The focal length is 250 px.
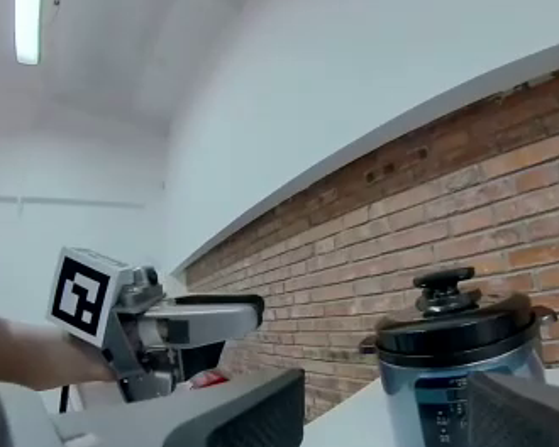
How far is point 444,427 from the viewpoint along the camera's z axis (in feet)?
0.64

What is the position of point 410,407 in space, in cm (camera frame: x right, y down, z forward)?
(14.0, 22.4, 23.3)

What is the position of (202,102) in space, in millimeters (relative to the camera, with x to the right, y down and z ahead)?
(-629, -916, 2020)

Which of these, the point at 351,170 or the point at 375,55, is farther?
the point at 351,170

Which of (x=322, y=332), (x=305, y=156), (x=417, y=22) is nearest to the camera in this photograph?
(x=417, y=22)

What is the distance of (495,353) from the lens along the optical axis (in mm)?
186

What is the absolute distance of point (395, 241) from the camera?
690 millimetres

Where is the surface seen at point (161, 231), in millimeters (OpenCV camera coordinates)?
(-1240, 64, 2823)

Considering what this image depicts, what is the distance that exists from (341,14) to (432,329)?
3.374 ft

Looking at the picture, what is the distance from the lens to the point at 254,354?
1.41 m

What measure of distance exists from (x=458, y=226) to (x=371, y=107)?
0.39 m

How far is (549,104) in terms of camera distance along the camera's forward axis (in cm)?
34.5

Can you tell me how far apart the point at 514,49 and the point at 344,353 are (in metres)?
1.01

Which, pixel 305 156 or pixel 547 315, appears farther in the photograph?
pixel 305 156

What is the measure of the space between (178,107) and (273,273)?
2.45 metres

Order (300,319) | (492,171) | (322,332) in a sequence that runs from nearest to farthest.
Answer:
(492,171) → (322,332) → (300,319)

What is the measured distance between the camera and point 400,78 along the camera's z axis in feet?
1.83

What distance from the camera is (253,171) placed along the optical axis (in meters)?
1.15

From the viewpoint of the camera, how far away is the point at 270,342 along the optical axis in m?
1.27

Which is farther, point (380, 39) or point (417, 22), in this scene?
point (380, 39)

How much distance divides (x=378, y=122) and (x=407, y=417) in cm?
63.8

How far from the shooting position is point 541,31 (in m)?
0.27

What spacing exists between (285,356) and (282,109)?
3.524 ft
